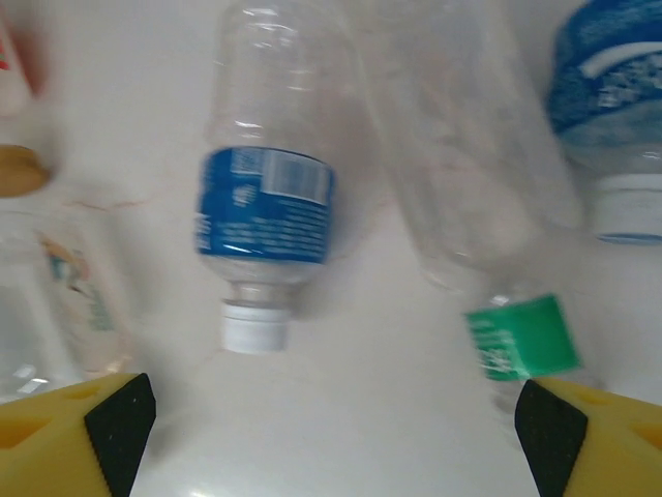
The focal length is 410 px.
the blue-label bottle @ [264, 201] distance to camera:
16.7 cm
lens-to-point [590, 239] distance:
18.3 cm
sensor-to-point [577, 344] distance:
17.9 cm
range point [214, 30] to the blue-label bottle @ [264, 201]:
16.3 cm
farther target (point [600, 224], point [306, 42]):
Point [306, 42]
range to point [339, 116]:
22.8 cm
point [65, 478] observed depth:
6.5 cm
point [214, 30] range from camera:
26.3 cm
